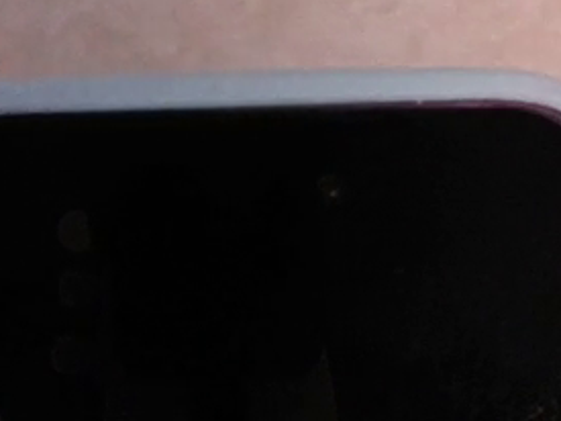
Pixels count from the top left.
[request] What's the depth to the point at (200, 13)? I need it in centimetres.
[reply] 22.5 centimetres
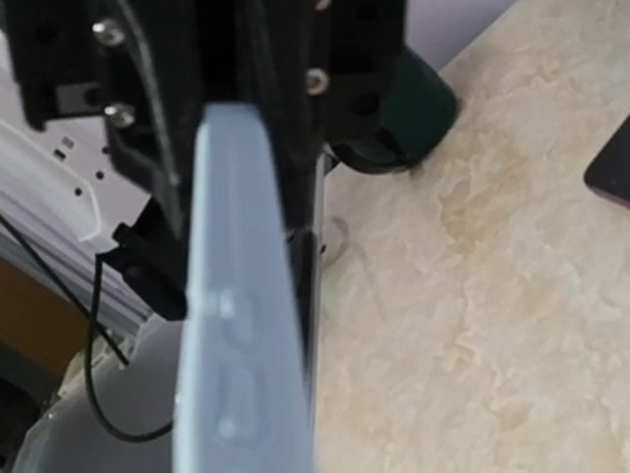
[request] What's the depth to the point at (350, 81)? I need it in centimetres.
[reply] 21.5 centimetres
